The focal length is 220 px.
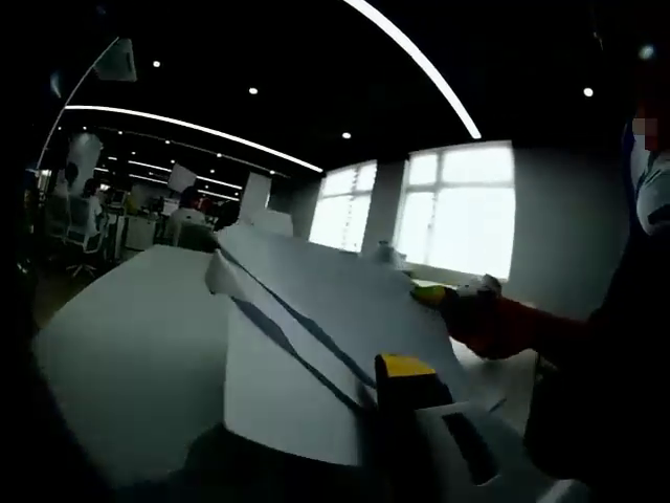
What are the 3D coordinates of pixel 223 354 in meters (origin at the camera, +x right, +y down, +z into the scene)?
(-0.129, 0.102, 0.175)

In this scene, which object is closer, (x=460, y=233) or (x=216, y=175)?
(x=460, y=233)

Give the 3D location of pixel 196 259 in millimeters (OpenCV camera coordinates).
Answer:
(-551, 26, 631)

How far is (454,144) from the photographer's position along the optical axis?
8.677 feet

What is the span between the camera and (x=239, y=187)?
561.0 centimetres

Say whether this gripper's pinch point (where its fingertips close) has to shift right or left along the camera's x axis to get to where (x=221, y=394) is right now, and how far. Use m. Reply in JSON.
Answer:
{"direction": "left", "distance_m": 0.097}

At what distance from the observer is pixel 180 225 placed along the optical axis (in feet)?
5.799

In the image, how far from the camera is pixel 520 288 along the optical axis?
181.4 centimetres

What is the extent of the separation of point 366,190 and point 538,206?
2.870 m

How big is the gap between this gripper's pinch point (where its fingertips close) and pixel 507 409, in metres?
0.188

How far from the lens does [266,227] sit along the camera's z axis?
1.041 metres

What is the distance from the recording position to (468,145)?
98.76 inches

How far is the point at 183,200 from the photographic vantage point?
2.038 metres

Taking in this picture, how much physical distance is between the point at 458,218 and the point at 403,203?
945 mm

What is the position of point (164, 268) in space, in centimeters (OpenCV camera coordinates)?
(-46.0, 4.1, 39.0)

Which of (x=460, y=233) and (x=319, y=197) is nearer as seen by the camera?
(x=460, y=233)

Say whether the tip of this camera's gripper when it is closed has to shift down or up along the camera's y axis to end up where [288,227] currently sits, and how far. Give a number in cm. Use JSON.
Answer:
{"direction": "up", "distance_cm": 17.8}

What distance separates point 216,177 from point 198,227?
464.0 cm

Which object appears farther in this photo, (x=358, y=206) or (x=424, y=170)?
(x=358, y=206)

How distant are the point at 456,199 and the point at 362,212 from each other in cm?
174.5

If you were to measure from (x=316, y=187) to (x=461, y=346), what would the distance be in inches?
207.05

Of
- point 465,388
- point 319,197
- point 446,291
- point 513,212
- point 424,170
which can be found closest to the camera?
point 465,388

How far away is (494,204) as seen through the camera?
86.10 inches

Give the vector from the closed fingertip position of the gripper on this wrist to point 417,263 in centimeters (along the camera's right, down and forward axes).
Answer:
(86.0, 10.7, 277.1)

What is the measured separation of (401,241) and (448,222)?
2.540ft

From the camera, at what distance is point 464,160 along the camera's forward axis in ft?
8.387

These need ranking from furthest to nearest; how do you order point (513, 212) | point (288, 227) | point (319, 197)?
1. point (319, 197)
2. point (513, 212)
3. point (288, 227)
